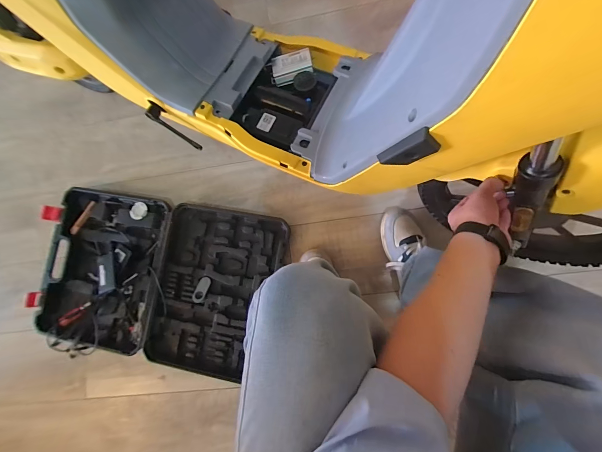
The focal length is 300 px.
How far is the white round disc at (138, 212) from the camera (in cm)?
79.1
